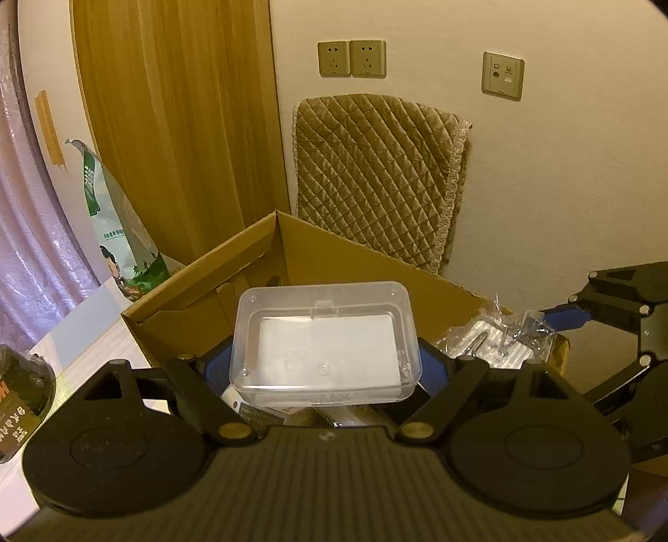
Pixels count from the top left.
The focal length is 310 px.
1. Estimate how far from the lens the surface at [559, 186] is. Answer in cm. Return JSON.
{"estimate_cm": 50.9}
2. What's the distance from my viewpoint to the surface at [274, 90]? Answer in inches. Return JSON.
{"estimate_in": 28.5}
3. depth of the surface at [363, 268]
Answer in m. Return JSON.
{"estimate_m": 0.309}
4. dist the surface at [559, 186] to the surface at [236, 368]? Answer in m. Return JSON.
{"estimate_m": 0.689}
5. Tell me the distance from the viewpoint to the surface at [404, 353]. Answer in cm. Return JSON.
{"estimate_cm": 12.4}
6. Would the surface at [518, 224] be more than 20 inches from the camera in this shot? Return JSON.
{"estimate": true}
